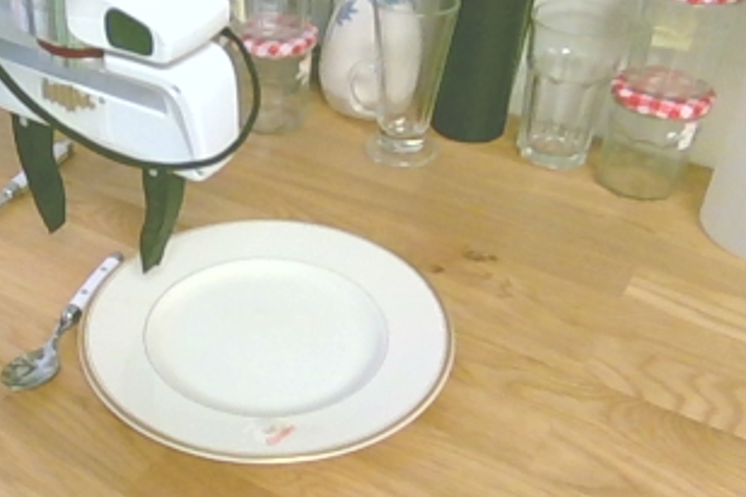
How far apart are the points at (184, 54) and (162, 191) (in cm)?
10.8
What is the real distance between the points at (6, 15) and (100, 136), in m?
0.09
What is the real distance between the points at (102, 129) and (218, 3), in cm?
11.0
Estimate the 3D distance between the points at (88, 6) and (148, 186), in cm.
12.9
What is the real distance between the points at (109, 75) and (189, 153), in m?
0.07
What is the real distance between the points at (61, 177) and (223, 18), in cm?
19.3
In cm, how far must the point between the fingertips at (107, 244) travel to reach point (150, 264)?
4.9
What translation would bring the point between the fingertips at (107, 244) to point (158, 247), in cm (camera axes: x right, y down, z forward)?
4.0, 0.4, -3.9
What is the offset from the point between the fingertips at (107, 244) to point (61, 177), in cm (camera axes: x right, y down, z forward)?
-3.2, -4.8, -0.7
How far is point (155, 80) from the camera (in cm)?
55.0
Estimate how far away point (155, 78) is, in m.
0.55
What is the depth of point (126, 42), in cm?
52.6
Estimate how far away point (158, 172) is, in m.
0.60
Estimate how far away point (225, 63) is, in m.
0.55
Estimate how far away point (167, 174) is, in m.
0.60
